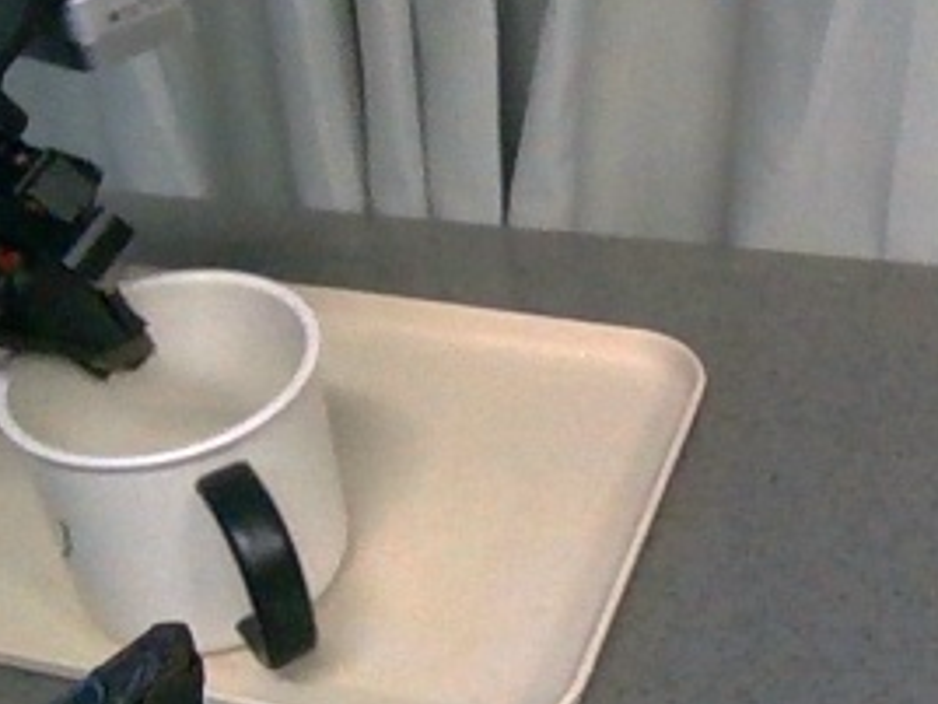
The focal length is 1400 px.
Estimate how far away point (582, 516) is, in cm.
50.0
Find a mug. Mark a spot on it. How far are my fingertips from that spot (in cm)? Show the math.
Where the fingertips would meet: at (775, 673), depth ≈ 10.0 cm
Mug: at (187, 467), depth ≈ 39.4 cm
Forward = object depth − fingertip depth = 39.4 − 10.0 = 29.4 cm
Right of the fingertips ≈ -14.3 cm
Down from the fingertips ≈ 0.8 cm
Total distance = √(forward² + right² + down²) = √(29.4² + (-14.3)² + 0.8²) = 32.7 cm
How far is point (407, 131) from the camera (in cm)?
66.8
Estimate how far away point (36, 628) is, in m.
0.452
